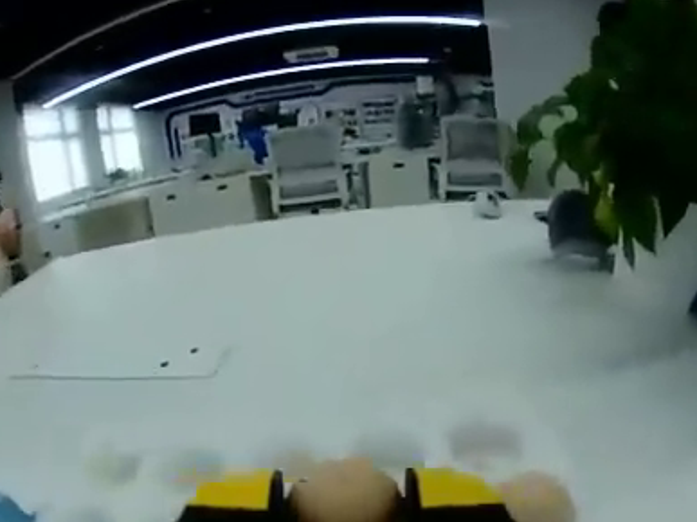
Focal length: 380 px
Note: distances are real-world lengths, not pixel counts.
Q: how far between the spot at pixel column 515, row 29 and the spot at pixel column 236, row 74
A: around 4.44 metres
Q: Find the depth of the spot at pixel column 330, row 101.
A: around 5.64 metres
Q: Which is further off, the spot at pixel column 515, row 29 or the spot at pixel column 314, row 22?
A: the spot at pixel column 314, row 22
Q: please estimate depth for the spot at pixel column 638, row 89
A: around 0.23 metres
